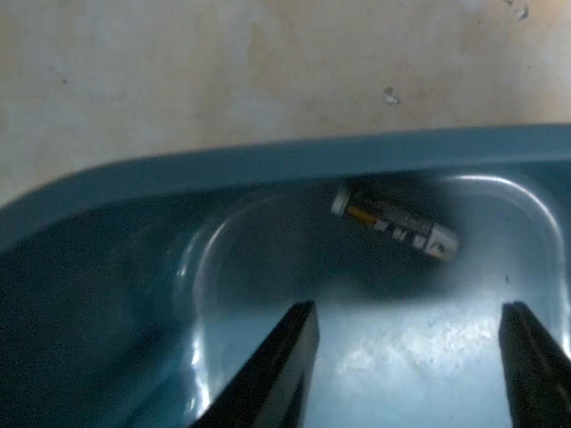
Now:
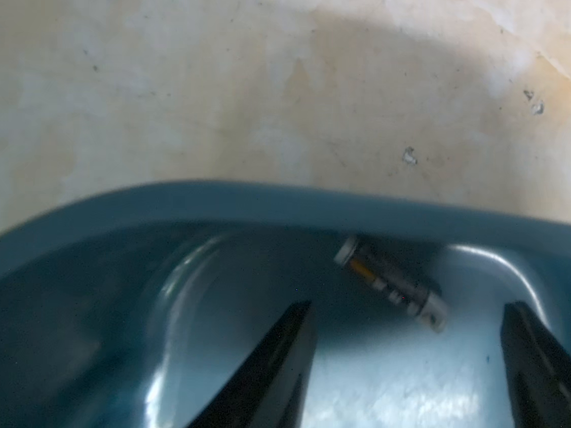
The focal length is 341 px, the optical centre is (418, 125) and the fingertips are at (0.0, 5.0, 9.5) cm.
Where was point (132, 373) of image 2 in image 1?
[173, 346]
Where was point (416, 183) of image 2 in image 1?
[403, 123]
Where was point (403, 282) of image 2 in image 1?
[404, 219]
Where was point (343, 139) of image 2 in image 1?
[318, 95]
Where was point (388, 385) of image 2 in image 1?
[411, 318]
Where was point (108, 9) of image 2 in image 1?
[58, 20]
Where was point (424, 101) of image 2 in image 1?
[394, 34]
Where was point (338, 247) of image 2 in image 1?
[332, 199]
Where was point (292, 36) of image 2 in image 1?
[242, 0]
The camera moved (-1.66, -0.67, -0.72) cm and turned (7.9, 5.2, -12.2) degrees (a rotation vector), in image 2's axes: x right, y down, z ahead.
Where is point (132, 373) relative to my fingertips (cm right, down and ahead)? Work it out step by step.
Same point in image 1: (173, 346)
Lens distortion: small
Without the rotation = (173, 346) rotated by (-7.9, -5.2, 12.2) degrees = (37, 368)
Disparity in x = 37 − 132 = -95 px
Pixels from centre = 37 − 418 = -381 px
Depth = (focal length × move right − pixels from centre × move ahead) ÷ disparity = (341 × (-1.66) − (-381) × (-0.72)) ÷ (-95) = (-566.06 − 274.32) ÷ (-95) = -840.38 ÷ (-95) = 8.8 cm
Right of the camera ≈ -7.4 cm
Down from the camera ≈ 6.0 cm
From the fingertips = (right, down, depth) − fingertips = (-7.4, 6.0, 8.8) − (0.0, 5.0, 9.5) = (-7.4, 1.0, -0.7) cm
Between the fingers? no
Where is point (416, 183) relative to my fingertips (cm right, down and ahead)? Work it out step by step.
Same point in image 1: (403, 123)
Lens distortion: small
Without the rotation = (403, 123) rotated by (-7.9, -5.2, 12.2) degrees = (367, 164)
Disparity in x = 367 − 416 = -49 px
Pixels from centre = 367 − 418 = -51 px
Depth = (focal length × move right − pixels from centre × move ahead) ÷ disparity = (341 × (-1.66) − (-51) × (-0.72)) ÷ (-49) = (-566.06 − 36.72) ÷ (-49) = -602.78 ÷ (-49) = 12.3 cm
Right of the camera = (x − centre x) × depth ÷ focal length = (416 − 418) × 12.3 ÷ 341 = -0.1 cm
Down from the camera = (y − centre y) × depth ÷ focal length = (183 − 125) × 12.3 ÷ 341 = 2.1 cm
From the fingertips = (right, down, depth) − fingertips = (-0.1, 2.1, 12.3) − (0.0, 5.0, 9.5) = (-0.1, -2.9, 2.8) cm
Between the fingers? no
